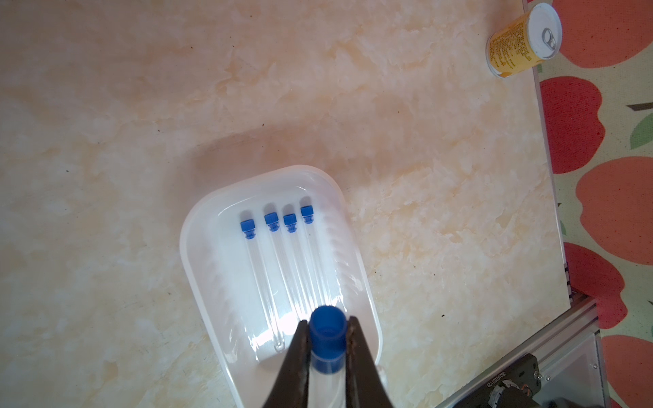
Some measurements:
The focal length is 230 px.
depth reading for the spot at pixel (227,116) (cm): 27.0
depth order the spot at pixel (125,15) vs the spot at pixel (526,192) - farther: spot at pixel (526,192)
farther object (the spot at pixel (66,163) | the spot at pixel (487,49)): spot at pixel (487,49)
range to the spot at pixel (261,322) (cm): 28.5
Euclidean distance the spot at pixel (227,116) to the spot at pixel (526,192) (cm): 52.6
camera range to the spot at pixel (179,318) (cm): 26.0
